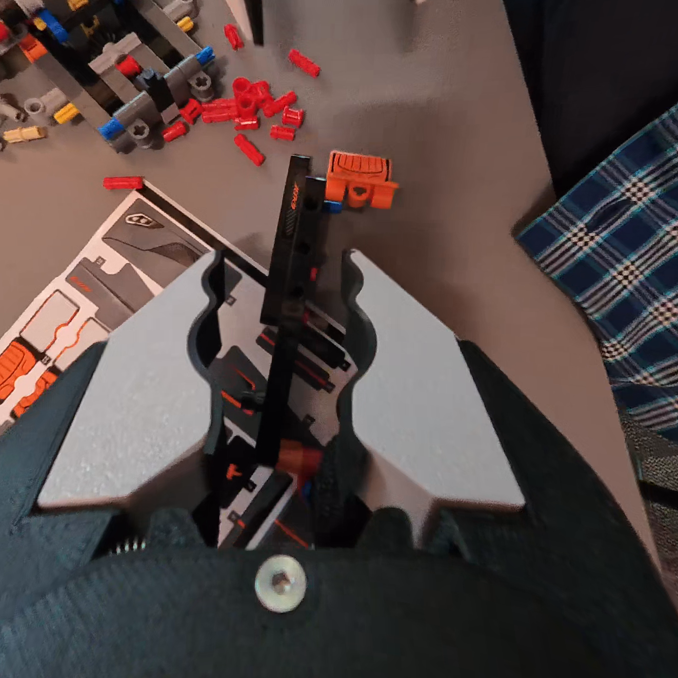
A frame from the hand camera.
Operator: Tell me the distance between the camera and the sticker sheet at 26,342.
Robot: 15.0 cm from the camera.
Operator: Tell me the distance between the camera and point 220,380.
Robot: 15.9 cm from the camera.
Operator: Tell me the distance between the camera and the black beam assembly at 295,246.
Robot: 14.6 cm from the camera.
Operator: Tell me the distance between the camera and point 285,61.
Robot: 16.9 cm from the camera.
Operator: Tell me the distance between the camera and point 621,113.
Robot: 15.8 cm from the camera.
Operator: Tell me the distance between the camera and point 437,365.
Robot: 9.0 cm from the camera.
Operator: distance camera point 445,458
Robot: That's 7.3 cm.
